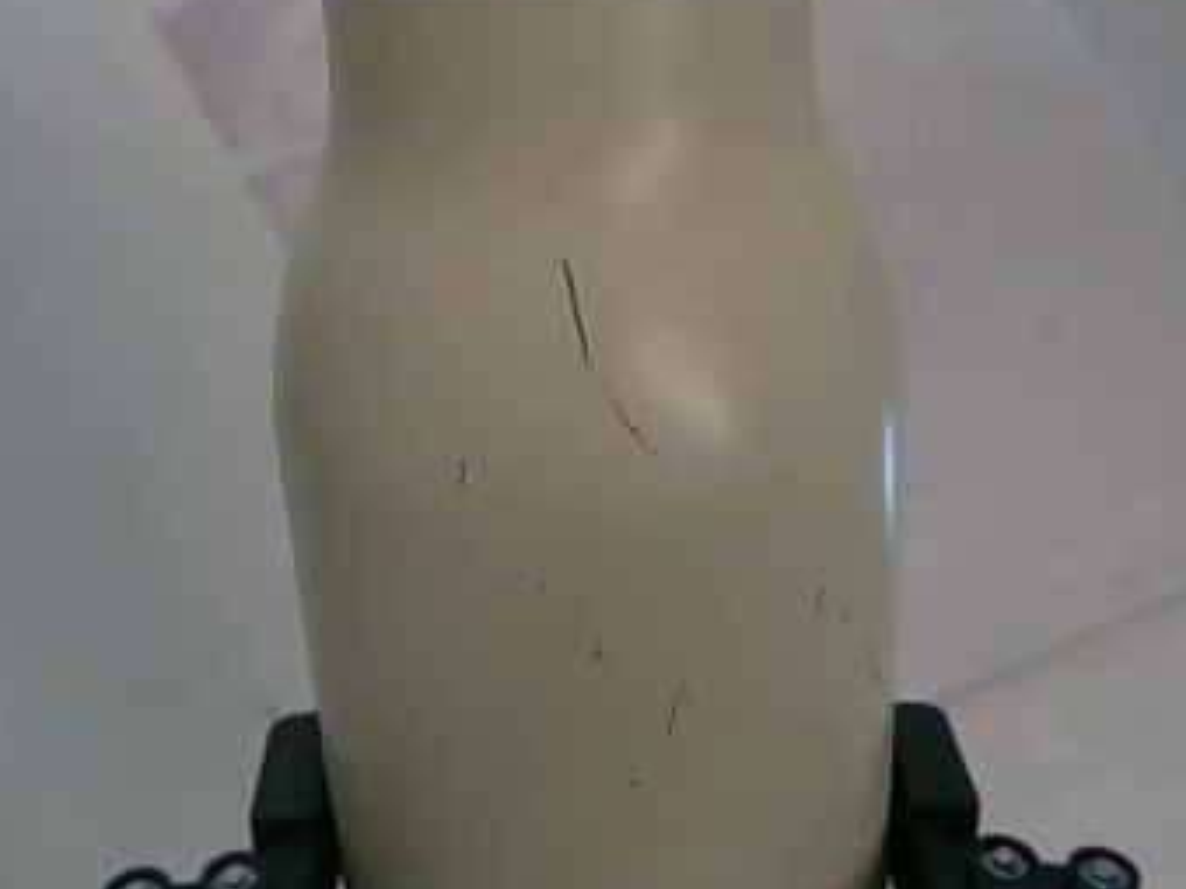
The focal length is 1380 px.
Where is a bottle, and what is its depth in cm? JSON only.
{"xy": [589, 365], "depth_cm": 12.2}
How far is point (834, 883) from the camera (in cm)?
14.9
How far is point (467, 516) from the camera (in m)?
0.128
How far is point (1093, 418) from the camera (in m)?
0.520
